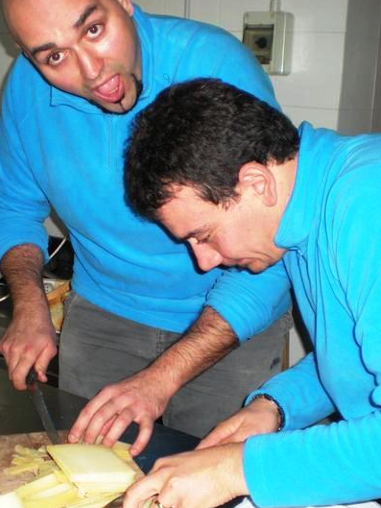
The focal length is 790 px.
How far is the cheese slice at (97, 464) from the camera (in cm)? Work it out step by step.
Edge pixels: (55, 464), (137, 471)
Physical span ≈ 12.5 cm
Span in pixels = √((137 − 55)² + (471 − 464)²) = 82 px
Distance = focal length × physical span / span in pixels = 790 × 12.5 / 82 = 120.4 cm
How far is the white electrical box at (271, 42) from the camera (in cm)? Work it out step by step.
Edge pixels: (269, 11), (270, 74)
Physical span ≈ 19.4 cm
Span in pixels = √((270 − 269)² + (74 − 11)²) = 63 px
Distance = focal length × physical span / span in pixels = 790 × 19.4 / 63 = 243.3 cm
